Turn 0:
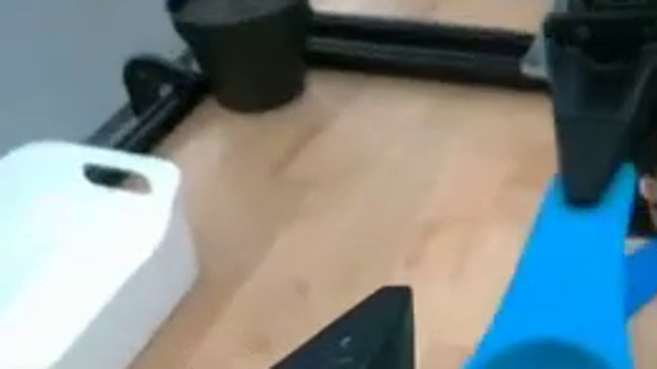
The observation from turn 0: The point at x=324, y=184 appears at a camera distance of 65 centimeters.
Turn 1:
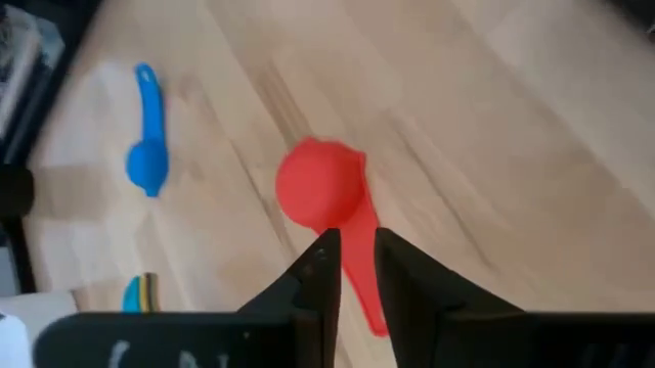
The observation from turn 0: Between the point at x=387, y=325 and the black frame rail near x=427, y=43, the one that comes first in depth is the point at x=387, y=325.
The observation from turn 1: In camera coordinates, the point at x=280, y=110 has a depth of 25 centimeters.
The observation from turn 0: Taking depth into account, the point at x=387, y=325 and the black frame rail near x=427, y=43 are 69 centimeters apart.
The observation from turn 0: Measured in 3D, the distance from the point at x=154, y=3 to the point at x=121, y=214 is 264 centimeters.
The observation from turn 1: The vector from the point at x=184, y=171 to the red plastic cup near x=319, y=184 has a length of 18 centimeters.
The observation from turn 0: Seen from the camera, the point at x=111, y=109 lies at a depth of 255 centimeters.
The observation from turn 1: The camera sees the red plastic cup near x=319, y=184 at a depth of 20 centimeters.
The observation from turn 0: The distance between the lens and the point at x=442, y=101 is 71 centimeters.
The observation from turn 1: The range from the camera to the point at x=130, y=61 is 38 centimeters.
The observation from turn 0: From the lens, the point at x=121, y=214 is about 60 centimeters away.
